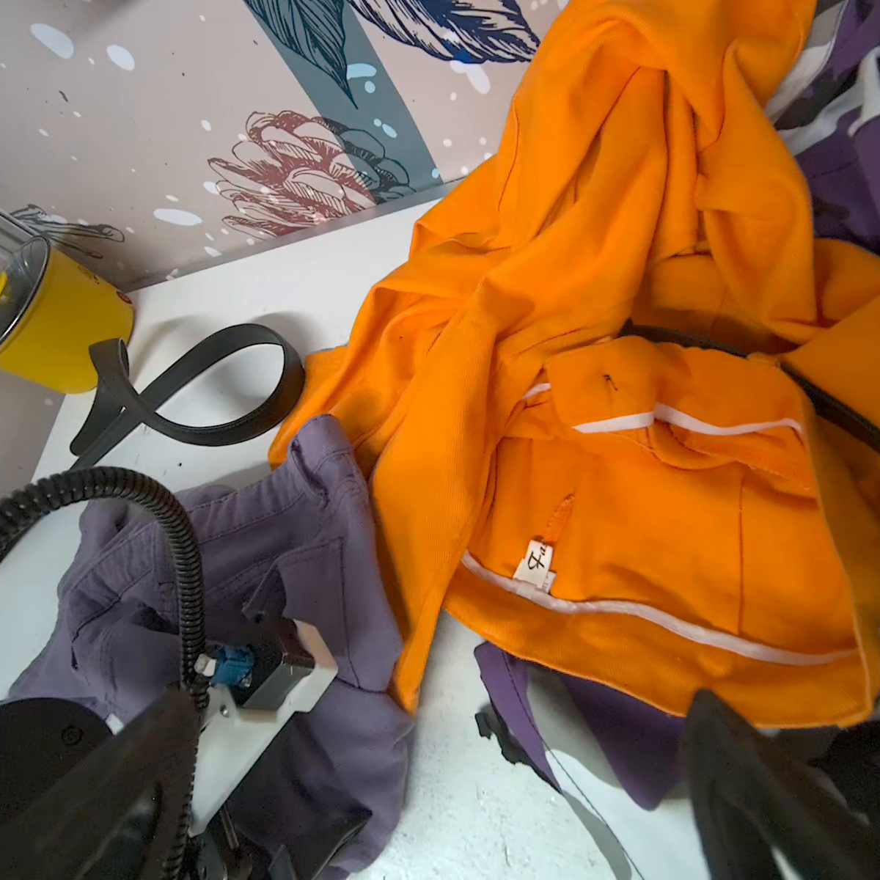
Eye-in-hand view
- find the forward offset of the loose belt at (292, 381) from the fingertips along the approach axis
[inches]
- 14.8 in
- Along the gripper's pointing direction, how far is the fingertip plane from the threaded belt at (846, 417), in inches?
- 5.4 in
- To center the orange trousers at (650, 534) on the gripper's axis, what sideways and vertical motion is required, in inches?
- 4.8 in to the right, 3.5 in down
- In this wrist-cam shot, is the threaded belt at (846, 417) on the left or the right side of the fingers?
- right
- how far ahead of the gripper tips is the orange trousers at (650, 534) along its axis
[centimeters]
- 17.2 cm
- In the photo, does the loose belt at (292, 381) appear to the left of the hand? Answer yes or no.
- yes
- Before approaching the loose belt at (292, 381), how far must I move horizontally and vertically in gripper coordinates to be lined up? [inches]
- 5.5 in to the left, 3.1 in down
